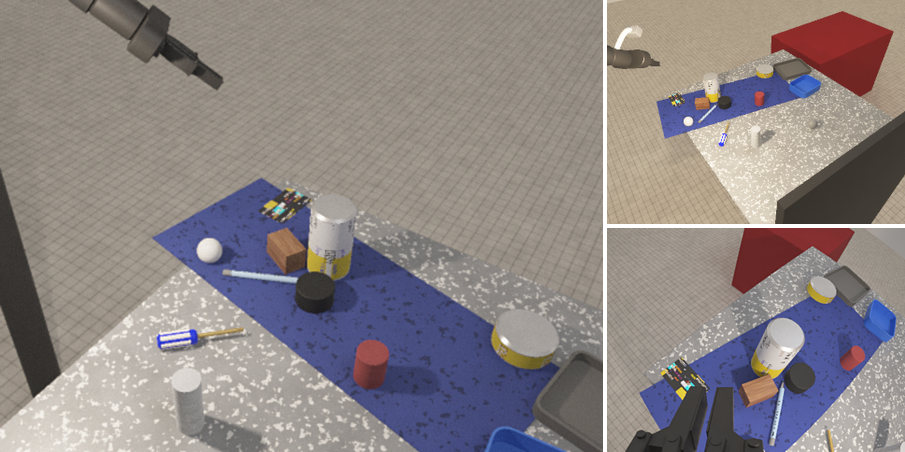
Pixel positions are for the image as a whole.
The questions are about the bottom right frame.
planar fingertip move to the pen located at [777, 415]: 7.5 centimetres right; 18.4 centimetres down.
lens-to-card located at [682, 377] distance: 39.2 centimetres.
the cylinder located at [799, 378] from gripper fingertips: 30.9 centimetres.
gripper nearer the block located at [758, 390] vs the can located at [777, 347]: The can.
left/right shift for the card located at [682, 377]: 10.2 centimetres left.
